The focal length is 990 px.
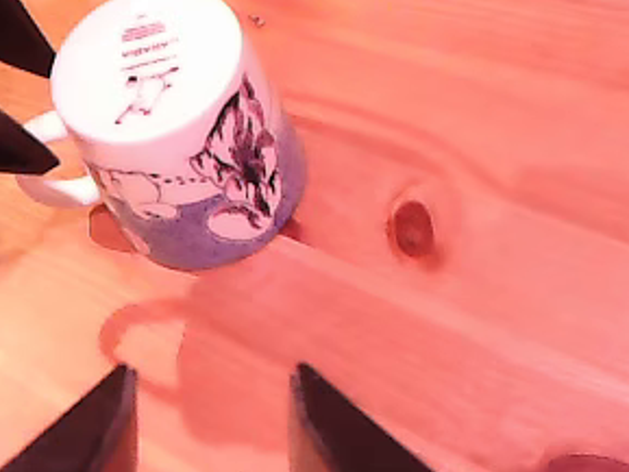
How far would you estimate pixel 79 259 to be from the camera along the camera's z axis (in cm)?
40.4

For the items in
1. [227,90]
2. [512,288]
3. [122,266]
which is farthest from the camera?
[122,266]

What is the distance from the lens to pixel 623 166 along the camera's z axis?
1.230 ft

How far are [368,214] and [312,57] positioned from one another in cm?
8.4

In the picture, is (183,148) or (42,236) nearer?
(183,148)

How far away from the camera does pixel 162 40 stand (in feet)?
1.13

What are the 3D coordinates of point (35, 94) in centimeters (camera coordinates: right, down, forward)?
(-13.1, -6.7, 45.4)

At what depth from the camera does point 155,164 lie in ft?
1.08

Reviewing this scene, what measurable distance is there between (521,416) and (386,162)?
113mm

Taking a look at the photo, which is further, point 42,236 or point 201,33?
point 42,236

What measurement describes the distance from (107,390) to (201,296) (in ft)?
0.87

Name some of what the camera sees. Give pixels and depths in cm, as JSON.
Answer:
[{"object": "cup", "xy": [183, 129], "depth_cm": 32.3}]

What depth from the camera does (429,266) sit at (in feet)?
1.22

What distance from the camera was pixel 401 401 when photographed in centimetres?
34.8

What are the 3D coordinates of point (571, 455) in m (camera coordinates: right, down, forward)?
(0.080, 0.069, 0.329)

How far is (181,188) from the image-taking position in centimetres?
34.2

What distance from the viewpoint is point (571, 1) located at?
0.41 m

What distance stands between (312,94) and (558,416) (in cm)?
16.5
